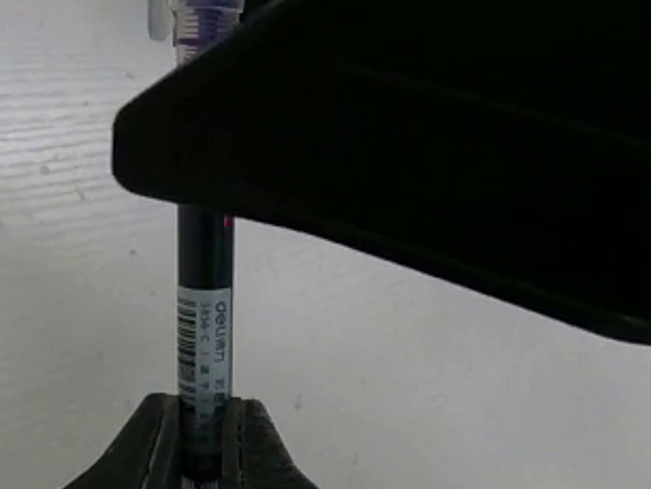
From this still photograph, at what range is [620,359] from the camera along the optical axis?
436mm

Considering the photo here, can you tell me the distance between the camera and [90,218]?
0.882 ft

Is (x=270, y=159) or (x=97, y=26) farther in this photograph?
(x=97, y=26)

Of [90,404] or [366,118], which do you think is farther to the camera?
[90,404]

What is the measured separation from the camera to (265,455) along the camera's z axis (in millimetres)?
108

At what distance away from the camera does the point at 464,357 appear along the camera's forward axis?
364mm

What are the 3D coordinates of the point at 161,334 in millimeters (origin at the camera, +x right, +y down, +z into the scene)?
(-55, 30, 274)

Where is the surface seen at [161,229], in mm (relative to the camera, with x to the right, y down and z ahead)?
(-57, -5, 285)

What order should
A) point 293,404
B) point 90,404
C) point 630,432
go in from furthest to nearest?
point 630,432 → point 293,404 → point 90,404

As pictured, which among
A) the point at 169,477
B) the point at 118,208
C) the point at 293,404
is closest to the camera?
the point at 169,477

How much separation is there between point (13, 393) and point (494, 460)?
0.692 ft

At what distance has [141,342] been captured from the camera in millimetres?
270

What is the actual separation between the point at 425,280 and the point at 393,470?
0.083 metres

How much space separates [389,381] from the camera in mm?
334

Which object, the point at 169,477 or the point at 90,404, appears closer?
the point at 169,477

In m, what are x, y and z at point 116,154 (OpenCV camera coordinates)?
(-0.030, -0.013, 0.119)

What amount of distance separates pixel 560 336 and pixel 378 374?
4.71 inches

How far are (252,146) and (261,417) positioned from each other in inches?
1.69

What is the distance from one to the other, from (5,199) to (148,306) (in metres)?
0.057

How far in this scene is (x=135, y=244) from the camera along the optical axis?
0.277m

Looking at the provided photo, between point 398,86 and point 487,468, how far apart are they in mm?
279

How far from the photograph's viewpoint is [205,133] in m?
0.117

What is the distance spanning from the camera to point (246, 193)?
11.7cm
